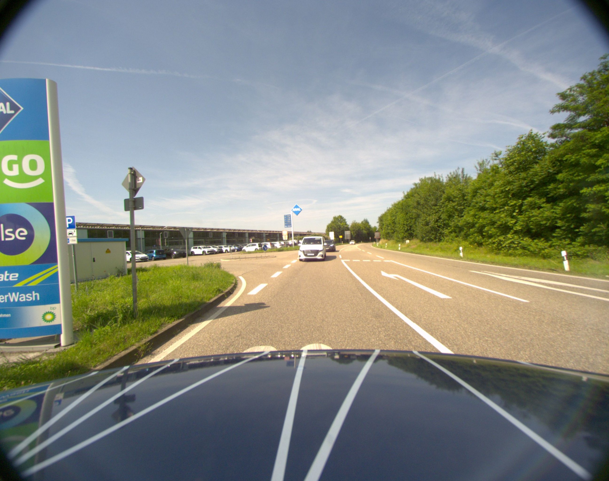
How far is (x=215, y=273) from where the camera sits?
32.7 feet

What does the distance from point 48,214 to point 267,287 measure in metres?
5.80

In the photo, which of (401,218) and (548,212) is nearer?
(548,212)

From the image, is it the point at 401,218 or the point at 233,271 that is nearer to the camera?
the point at 233,271

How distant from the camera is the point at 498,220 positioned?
53.9ft

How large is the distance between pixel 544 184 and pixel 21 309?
2270 cm

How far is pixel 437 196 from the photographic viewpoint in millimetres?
26255

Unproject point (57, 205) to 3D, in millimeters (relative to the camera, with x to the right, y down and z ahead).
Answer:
(-3630, -545, 3130)

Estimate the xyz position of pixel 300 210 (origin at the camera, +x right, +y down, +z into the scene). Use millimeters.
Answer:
(-848, -5675, 37824)

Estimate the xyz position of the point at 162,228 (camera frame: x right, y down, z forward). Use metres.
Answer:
(-25.50, -2.57, 38.08)

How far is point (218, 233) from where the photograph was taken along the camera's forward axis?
156ft

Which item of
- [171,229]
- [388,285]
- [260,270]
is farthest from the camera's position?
[171,229]

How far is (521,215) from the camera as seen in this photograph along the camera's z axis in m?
15.6

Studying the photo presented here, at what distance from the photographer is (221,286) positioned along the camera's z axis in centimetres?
694

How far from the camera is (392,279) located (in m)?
8.75

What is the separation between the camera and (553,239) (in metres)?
13.9

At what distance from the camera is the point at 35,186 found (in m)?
2.93

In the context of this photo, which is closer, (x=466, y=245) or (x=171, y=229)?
(x=466, y=245)

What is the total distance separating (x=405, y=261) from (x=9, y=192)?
1725 cm

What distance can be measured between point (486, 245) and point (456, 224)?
541 centimetres

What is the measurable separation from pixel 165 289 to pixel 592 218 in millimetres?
20095

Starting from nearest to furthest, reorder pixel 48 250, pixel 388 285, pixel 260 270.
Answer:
pixel 48 250 → pixel 388 285 → pixel 260 270

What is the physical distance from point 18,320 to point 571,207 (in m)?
21.1
